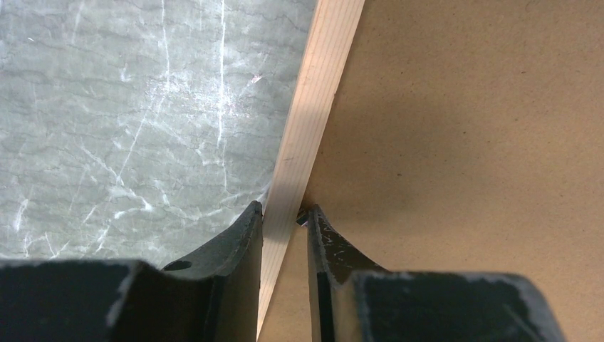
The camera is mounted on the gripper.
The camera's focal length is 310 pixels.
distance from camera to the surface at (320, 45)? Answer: 0.114 m
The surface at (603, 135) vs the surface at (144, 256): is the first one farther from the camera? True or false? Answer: false
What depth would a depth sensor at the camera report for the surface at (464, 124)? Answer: 0.132 m
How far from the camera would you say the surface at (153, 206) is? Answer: 0.166 m
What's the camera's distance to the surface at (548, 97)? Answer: 0.125 m
